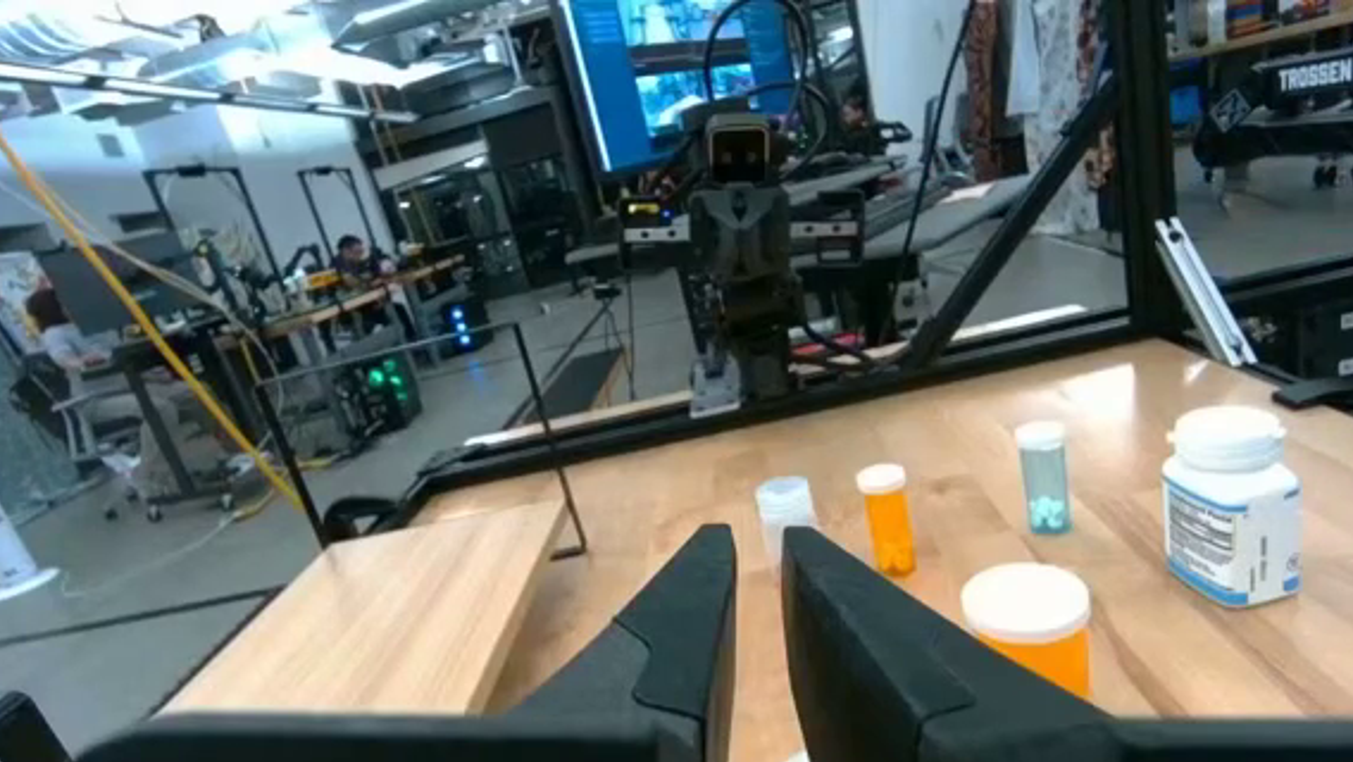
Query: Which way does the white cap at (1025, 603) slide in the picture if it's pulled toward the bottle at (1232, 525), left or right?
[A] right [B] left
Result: [A] right
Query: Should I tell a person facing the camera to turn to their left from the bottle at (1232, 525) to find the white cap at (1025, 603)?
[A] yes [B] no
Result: [B] no
